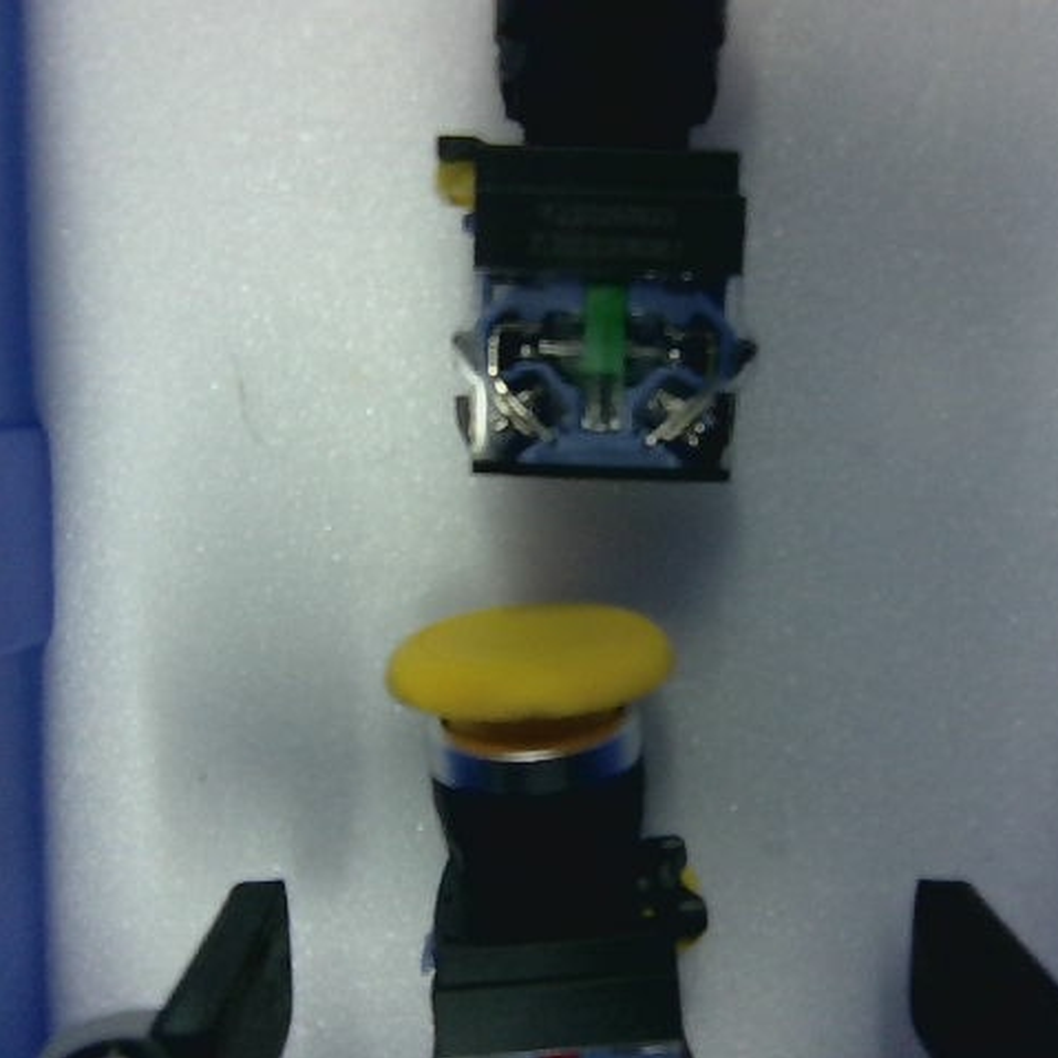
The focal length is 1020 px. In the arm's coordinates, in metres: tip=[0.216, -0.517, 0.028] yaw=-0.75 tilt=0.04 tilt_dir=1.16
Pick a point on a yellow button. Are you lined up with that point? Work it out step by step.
Yellow button: pixel (531, 674)
Where the gripper would land: (611, 901)
Error right in the image ≈ -0.011 m
Error up in the image ≈ 0.040 m
Image right, in the arm's axes = (cos(yaw), sin(yaw)) = (cos(-0.75), sin(-0.75)) = (0.732, -0.682)
Image up, in the arm's axes = (-sin(yaw), cos(yaw)) = (0.682, 0.732)
Move = error right × image right + error up × image up = -0.011 × (0.732, -0.682) + 0.040 × (0.682, 0.732) = (0.019, 0.037) m
New position = tip + move = (0.216, -0.517) + (0.019, 0.037) = (0.235, -0.480) m
Distance to move = √(0.019² + 0.037²) = 0.042 m
Lined up (within 0.02 m)? 0.042 ≥ 0.02, so no
